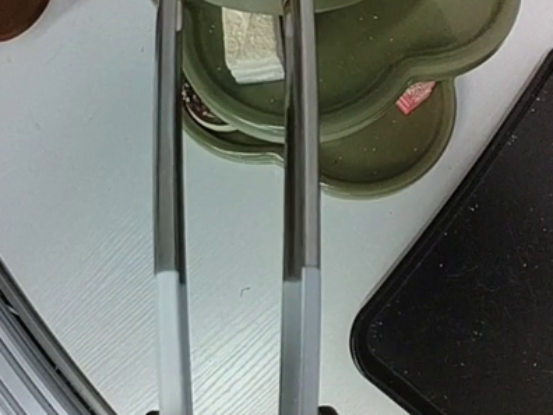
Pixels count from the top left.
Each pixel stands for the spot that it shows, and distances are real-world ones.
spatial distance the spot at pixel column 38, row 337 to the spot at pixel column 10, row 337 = 3 cm
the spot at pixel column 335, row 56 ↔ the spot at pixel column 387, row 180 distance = 14 cm
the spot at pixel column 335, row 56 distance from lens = 26 cm
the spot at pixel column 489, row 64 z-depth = 38 cm
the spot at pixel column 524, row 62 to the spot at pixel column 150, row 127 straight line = 34 cm
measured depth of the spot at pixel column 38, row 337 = 40 cm
